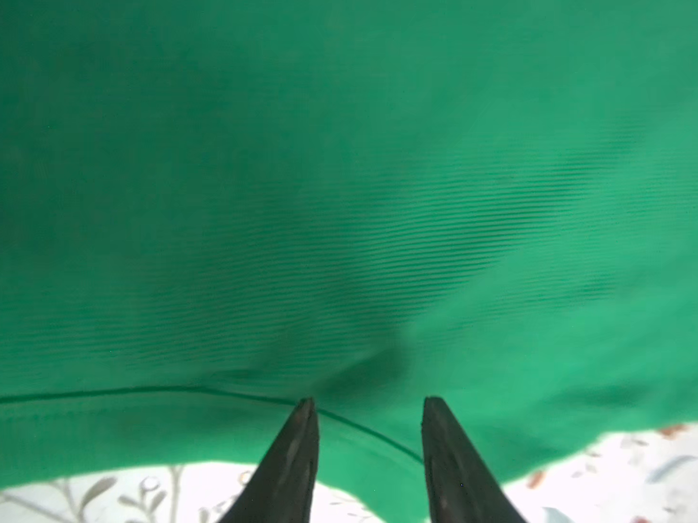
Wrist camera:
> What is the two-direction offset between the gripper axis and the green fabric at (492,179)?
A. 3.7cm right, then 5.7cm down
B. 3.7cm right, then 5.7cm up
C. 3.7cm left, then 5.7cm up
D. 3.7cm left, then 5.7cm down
B
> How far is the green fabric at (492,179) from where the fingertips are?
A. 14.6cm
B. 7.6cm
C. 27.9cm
B
